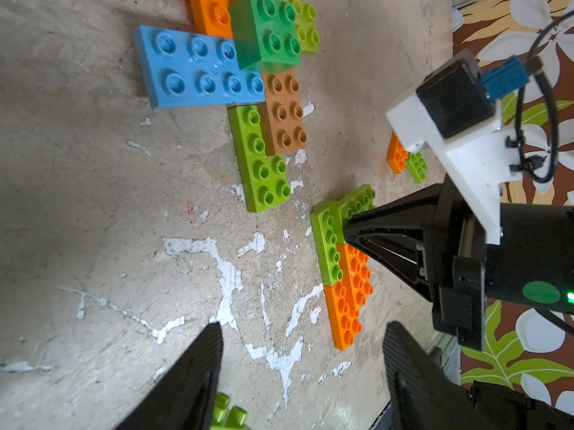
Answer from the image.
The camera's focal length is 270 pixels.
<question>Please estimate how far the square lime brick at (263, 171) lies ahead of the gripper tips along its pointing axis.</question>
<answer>98 millimetres</answer>
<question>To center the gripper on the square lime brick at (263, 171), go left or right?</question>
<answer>left</answer>
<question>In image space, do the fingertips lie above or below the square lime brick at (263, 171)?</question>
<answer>below</answer>
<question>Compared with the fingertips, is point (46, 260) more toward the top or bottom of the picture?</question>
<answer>top</answer>
